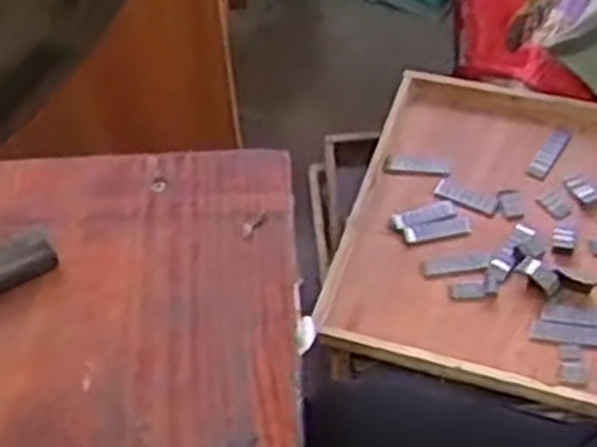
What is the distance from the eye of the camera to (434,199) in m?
1.202

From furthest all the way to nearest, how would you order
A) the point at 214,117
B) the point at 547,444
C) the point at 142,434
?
the point at 214,117
the point at 547,444
the point at 142,434

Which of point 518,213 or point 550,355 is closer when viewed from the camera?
point 550,355

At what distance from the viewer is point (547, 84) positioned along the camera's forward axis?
1.284 meters

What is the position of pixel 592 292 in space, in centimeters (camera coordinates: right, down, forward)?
(33.0, 7.8, 109.1)

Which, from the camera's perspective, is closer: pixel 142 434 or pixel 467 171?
pixel 142 434

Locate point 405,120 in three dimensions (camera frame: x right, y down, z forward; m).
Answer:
(0.141, -0.136, 1.281)

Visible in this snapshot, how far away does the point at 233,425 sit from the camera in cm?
43.9

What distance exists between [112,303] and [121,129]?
0.576 m

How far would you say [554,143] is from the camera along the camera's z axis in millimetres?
1222

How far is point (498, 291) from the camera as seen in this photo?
1116 millimetres

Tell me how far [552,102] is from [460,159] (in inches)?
5.93

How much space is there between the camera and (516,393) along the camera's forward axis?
1.045 metres

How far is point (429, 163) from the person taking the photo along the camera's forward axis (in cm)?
122.2

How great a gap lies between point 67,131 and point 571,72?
680 mm

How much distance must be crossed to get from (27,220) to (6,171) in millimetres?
31

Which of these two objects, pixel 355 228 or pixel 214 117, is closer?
pixel 214 117

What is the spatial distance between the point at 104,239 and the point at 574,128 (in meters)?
0.865

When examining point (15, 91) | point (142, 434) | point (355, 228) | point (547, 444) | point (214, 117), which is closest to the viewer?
point (15, 91)

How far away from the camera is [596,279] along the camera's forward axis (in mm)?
1110

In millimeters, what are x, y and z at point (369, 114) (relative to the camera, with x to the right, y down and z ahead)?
(122, -188, 1678)

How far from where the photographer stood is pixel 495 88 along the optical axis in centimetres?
129.5

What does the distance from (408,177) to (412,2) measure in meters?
0.592
